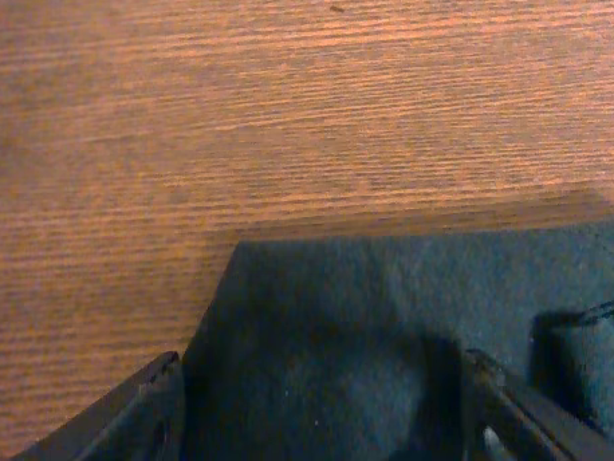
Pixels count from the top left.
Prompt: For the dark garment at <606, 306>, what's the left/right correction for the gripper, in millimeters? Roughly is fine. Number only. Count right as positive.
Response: +65

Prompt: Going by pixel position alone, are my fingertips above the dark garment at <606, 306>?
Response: no

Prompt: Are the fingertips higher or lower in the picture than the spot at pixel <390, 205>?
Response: lower

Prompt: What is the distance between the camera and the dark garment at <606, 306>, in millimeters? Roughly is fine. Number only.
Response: 99

